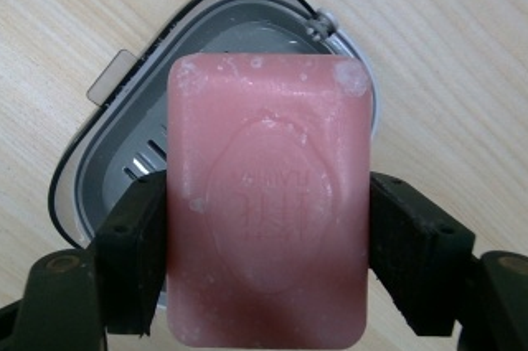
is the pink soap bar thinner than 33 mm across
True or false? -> false
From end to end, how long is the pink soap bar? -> about 72 mm
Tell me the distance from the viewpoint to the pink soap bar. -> about 84 mm
